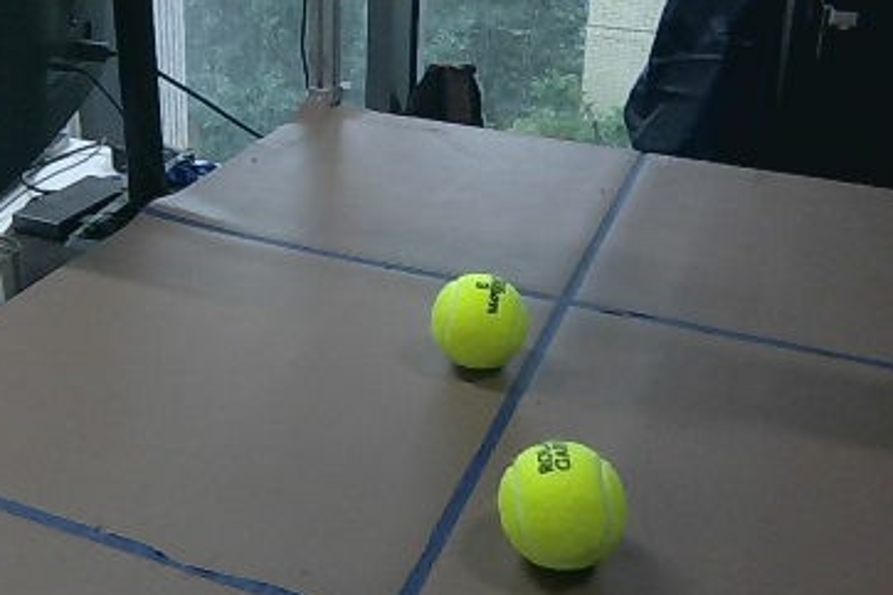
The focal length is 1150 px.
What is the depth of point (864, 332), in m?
0.89
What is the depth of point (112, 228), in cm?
120.8
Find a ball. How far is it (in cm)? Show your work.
Location: (563, 495)
Endpoints: (562, 440), (562, 569)
Span in the image = 569 - 440 = 129 px
Physical span ≈ 6.6 cm
Depth = focal length × physical span / span in the image = 1150 × 6.6 / 129 = 58.8 cm
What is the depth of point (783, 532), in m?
0.66
